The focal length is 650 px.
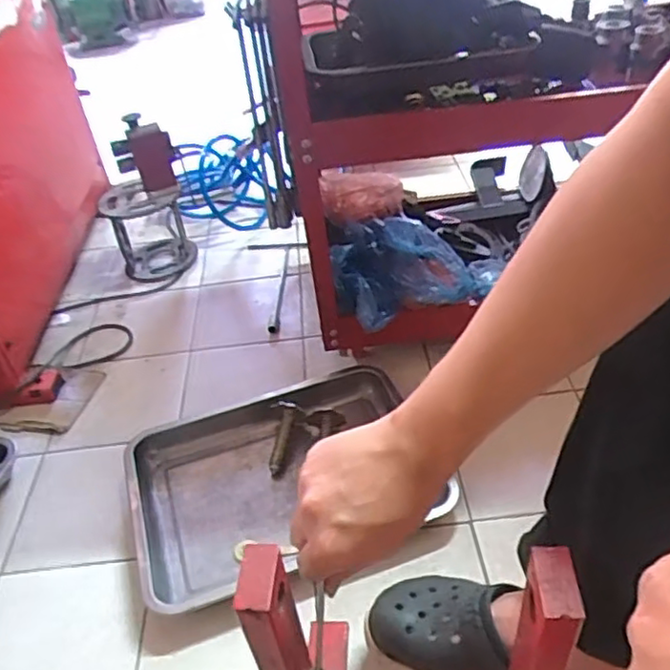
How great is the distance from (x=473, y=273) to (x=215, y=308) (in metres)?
0.466

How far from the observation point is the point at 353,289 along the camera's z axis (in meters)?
0.911

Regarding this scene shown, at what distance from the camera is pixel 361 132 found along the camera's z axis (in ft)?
2.466

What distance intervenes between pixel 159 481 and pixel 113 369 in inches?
9.94

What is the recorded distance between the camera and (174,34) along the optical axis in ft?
6.827

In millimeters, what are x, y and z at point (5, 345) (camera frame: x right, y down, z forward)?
(-482, 16, 944)

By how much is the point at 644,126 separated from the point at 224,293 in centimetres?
94.4

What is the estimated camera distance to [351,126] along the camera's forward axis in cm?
74.3

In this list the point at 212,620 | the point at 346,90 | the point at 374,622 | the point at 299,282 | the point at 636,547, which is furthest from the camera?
the point at 299,282

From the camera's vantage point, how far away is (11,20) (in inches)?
40.01

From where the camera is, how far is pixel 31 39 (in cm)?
107.0

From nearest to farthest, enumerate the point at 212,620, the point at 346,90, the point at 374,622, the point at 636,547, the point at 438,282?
the point at 636,547 → the point at 374,622 → the point at 212,620 → the point at 346,90 → the point at 438,282

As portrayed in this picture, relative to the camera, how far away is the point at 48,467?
89.6 centimetres

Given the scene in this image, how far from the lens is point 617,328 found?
0.351 meters

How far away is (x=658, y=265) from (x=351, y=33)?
0.634 m

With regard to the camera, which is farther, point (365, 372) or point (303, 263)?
point (303, 263)

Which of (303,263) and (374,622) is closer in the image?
(374,622)

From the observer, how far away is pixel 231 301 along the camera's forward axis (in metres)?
1.169

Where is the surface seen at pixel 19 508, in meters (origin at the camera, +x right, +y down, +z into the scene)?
(-0.414, 0.227, 0.846)

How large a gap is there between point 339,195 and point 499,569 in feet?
1.952

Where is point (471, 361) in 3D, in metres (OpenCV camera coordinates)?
(0.077, 0.015, 0.361)

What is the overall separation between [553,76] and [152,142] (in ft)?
2.117

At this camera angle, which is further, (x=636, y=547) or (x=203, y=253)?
(x=203, y=253)
